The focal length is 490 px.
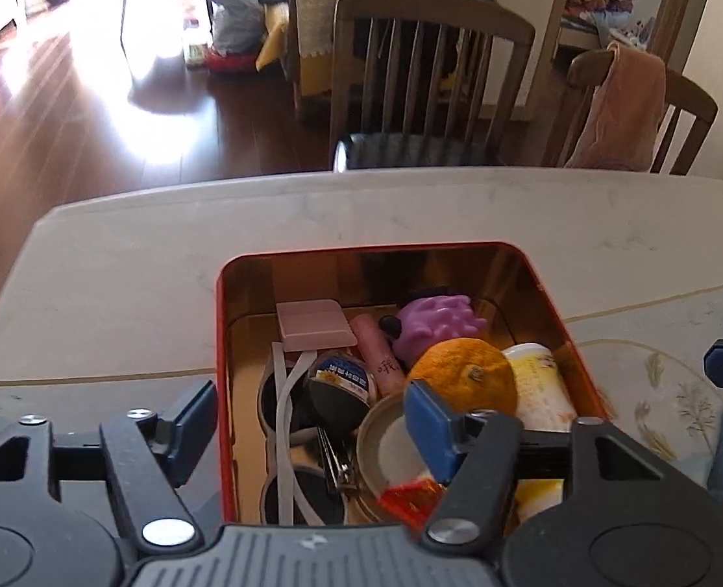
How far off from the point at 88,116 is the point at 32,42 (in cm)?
159.6

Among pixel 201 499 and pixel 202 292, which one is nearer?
pixel 201 499

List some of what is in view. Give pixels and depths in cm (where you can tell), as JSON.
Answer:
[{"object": "clear patterned plate", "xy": [662, 406]}, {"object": "pink cloth", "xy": [623, 107], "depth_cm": 84.6}, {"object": "yellow-white bottle", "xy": [539, 383], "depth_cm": 23.5}, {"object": "purple spiky toy", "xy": [438, 322], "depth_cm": 25.6}, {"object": "pink box", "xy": [315, 325], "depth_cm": 27.4}, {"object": "red tin box", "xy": [370, 255], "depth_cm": 27.7}]

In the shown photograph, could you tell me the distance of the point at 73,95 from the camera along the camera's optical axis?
2001mm

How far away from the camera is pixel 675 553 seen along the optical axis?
0.048 m

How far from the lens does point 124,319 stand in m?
0.289

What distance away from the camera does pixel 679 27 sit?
189.3 centimetres

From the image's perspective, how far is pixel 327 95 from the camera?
1816 mm

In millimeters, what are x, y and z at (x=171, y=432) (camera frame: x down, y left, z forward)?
(32, 42, 100)

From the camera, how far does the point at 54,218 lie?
34.2 cm

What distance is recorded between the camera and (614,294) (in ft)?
1.200

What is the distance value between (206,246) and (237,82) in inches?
84.92

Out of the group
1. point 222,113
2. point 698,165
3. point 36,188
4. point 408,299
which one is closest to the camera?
point 408,299

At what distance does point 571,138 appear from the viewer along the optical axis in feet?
3.016

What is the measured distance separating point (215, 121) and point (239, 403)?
75.60 inches

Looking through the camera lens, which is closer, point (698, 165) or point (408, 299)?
point (408, 299)

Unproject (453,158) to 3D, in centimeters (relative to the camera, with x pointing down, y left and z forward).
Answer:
(-31.3, -21.9, 109.7)

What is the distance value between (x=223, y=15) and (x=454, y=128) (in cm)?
146.5
